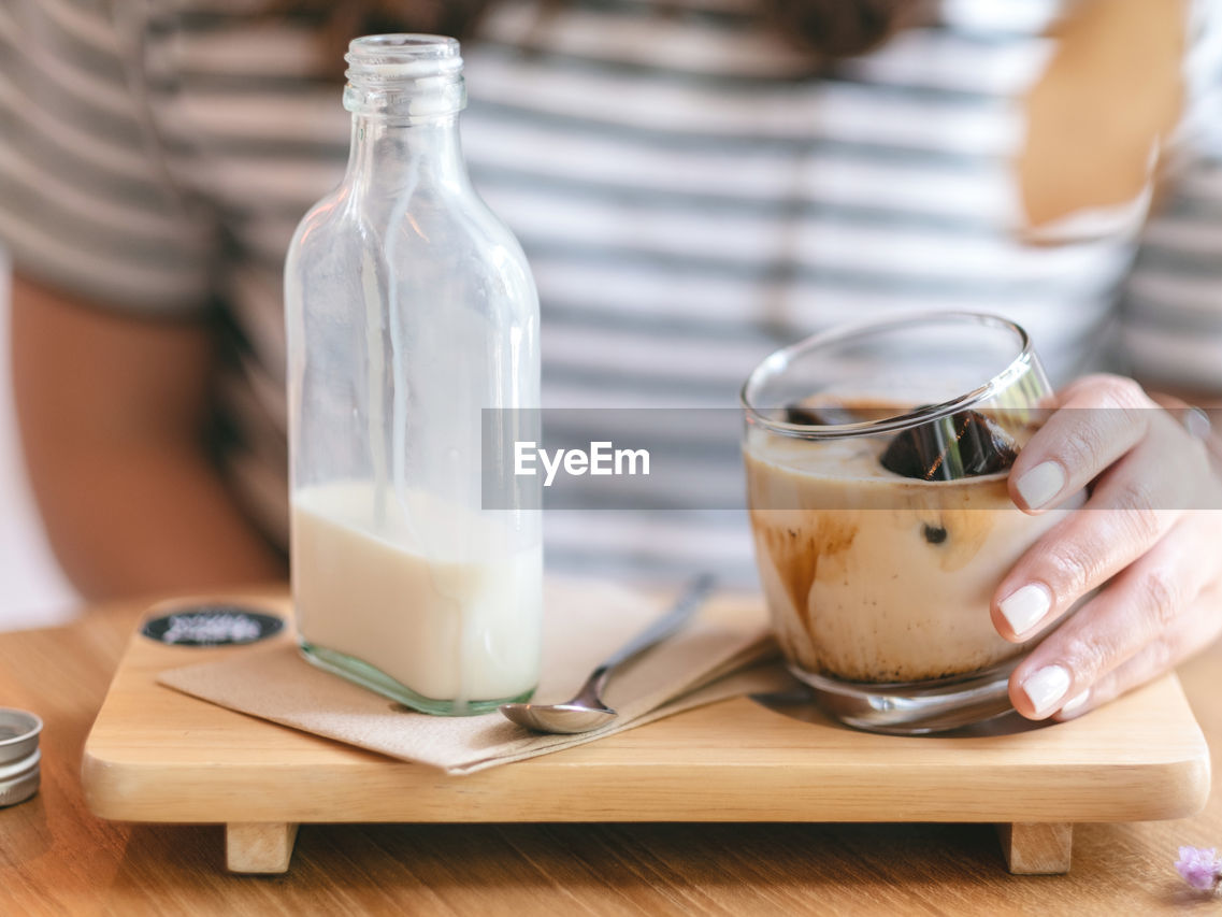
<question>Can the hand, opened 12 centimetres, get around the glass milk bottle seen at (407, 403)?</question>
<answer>yep</answer>
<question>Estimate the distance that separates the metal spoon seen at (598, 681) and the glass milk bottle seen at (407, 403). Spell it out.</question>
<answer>nine centimetres</answer>
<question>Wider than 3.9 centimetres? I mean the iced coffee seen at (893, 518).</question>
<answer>yep</answer>
